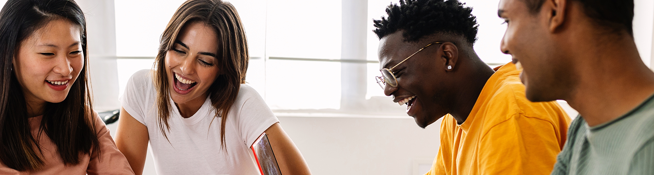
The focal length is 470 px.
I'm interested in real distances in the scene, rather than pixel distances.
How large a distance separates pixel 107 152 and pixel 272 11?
1.50 meters

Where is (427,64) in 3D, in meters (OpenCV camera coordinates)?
(0.25, -0.06, 1.19)

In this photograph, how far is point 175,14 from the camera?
1650 mm

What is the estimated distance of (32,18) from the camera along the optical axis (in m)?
1.32

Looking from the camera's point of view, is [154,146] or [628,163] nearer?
[628,163]

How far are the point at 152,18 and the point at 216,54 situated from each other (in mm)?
1508

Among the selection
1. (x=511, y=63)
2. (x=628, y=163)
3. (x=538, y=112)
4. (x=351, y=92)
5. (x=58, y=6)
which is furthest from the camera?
(x=351, y=92)

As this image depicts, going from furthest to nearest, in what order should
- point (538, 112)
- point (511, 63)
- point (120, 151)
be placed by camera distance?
1. point (120, 151)
2. point (511, 63)
3. point (538, 112)

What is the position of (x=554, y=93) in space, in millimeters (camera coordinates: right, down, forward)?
(306, 8, 633)

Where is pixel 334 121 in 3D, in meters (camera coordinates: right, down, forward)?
(0.05, 0.21, 2.96)

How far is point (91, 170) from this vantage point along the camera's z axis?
1.58 m

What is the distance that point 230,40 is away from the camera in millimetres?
1608

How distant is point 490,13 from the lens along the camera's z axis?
113 inches

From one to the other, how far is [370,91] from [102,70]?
1.67 metres

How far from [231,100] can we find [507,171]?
106cm

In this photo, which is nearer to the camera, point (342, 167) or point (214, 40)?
point (214, 40)

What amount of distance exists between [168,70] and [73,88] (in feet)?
0.97

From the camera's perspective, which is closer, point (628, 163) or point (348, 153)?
point (628, 163)

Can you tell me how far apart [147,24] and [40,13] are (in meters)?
1.62

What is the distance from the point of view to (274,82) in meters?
2.93

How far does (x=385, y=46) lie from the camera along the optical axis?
1291 mm

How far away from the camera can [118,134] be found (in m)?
1.79

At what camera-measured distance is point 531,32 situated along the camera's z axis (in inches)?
24.0
